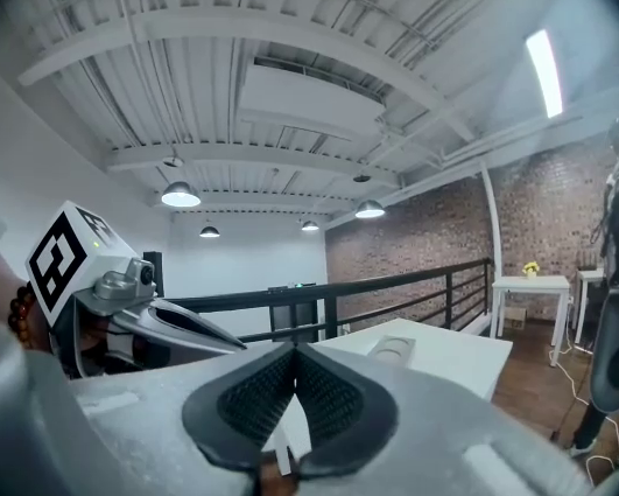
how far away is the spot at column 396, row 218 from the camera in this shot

3.80 m

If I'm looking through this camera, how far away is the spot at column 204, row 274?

4.67 m

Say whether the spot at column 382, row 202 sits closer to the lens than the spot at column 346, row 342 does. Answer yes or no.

no

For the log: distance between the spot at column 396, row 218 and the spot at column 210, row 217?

5.11 m

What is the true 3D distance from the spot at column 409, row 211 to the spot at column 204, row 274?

5.56 m

